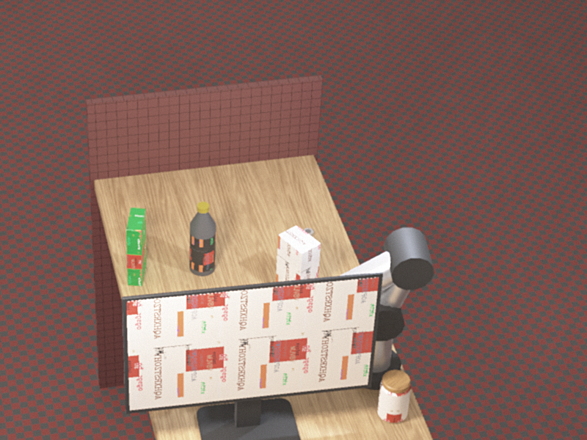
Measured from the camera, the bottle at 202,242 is 13 ft away.
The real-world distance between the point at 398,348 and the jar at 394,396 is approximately 5 ft.
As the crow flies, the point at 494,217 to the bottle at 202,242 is 6 ft.
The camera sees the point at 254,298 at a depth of 11 ft.
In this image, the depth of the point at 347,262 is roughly 14 ft.
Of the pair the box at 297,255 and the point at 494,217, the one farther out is the point at 494,217.
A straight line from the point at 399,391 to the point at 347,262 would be 2 ft long.
